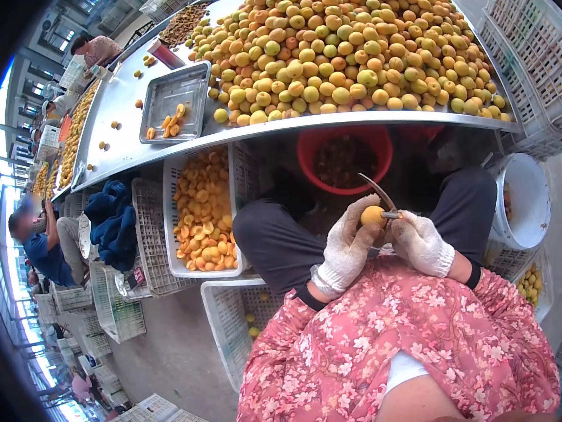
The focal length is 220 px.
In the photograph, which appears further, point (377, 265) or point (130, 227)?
point (130, 227)

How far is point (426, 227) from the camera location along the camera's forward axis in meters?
0.241

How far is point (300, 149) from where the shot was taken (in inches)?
25.88

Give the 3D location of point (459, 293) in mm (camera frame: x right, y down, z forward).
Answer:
(230, 111, 195)

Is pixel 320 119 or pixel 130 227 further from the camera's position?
pixel 130 227

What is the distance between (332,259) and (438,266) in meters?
0.157

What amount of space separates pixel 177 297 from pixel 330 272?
1.033 meters

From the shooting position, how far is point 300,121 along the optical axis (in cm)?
44.1

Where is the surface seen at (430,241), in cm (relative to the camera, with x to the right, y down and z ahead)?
(19.6, 4.1, 23.4)

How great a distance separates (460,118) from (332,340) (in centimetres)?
53.0

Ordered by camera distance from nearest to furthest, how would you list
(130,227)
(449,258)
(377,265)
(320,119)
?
1. (449,258)
2. (377,265)
3. (320,119)
4. (130,227)

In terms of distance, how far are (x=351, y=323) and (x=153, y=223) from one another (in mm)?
894

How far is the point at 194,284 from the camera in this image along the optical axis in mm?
937

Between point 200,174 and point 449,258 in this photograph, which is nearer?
point 449,258

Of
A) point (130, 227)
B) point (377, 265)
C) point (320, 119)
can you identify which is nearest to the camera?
point (377, 265)

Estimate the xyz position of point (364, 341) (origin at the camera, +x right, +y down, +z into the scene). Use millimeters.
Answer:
(93, 155, 205)

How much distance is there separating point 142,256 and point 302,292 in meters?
0.701

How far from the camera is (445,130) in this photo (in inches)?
25.00

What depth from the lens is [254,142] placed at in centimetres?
93.8

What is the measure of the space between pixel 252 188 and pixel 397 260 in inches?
24.73

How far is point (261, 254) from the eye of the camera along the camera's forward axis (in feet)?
1.540

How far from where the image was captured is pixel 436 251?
0.229 meters

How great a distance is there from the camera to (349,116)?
397 millimetres
